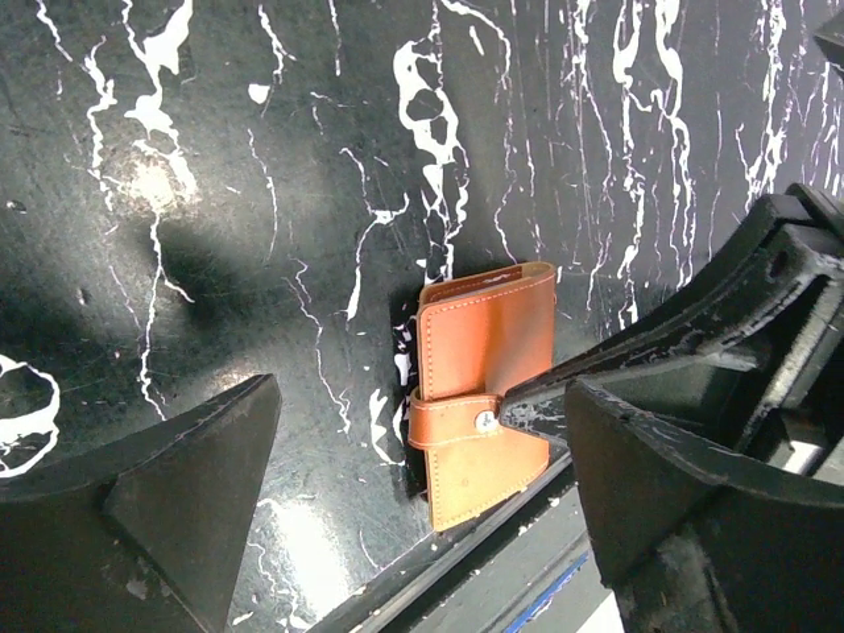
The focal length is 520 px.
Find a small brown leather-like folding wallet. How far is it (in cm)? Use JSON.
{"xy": [484, 326], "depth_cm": 20.4}
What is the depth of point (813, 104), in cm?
41.2
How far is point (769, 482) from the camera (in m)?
0.075
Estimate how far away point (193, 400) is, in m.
0.159
